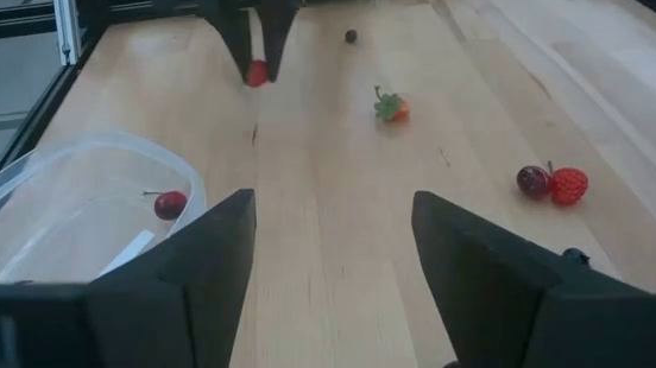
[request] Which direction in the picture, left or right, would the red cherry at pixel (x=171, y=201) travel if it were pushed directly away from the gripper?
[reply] left
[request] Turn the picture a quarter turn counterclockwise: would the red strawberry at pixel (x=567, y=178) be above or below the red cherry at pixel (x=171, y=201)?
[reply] above
